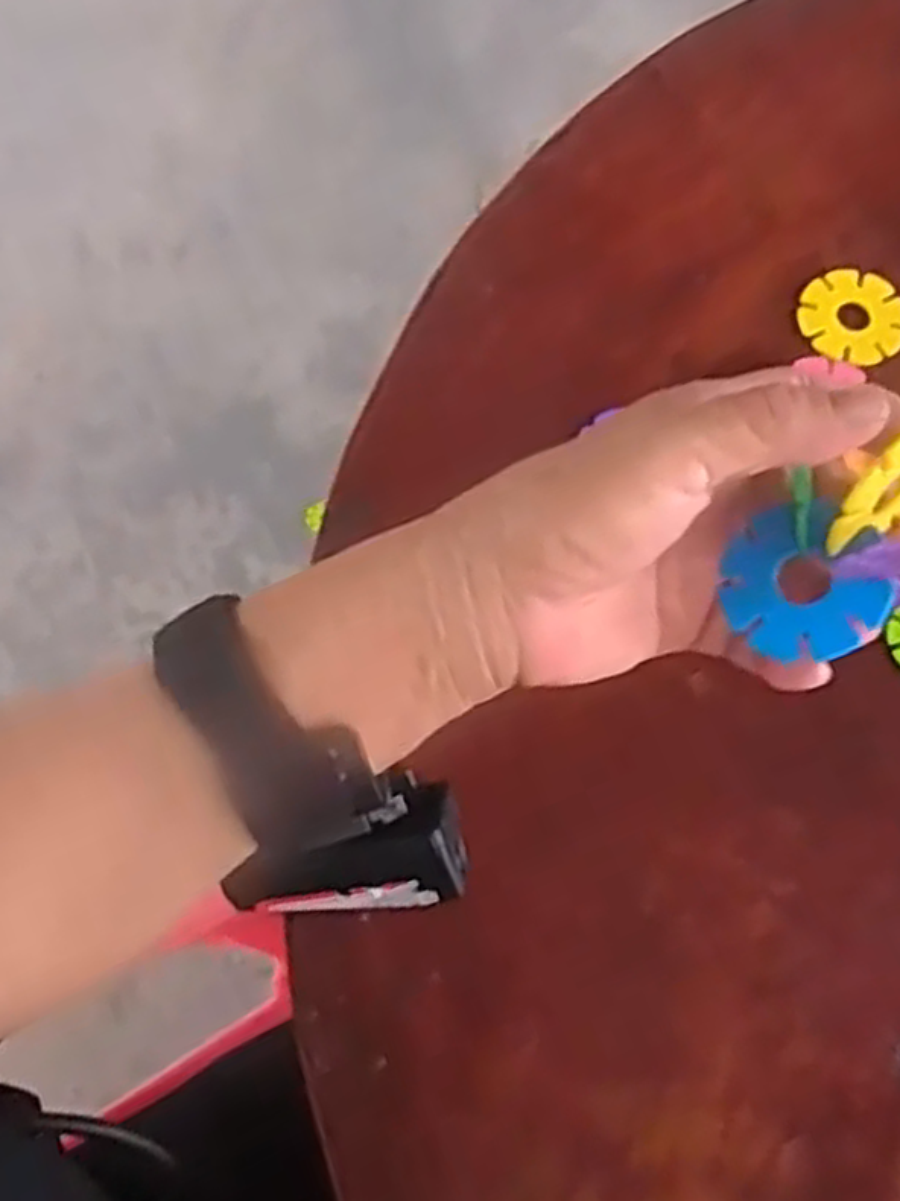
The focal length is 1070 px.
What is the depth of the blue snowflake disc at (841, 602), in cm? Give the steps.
Opposite edges: (730, 539), (865, 645)
Physical size ≈ 4.5 cm
Size in pixels = √((865 − 730)² + (645 − 539)²) = 172 px
Depth = focal length × physical size ÷ size in pixels = 1070 × 4.5 ÷ 172 = 28.0 cm
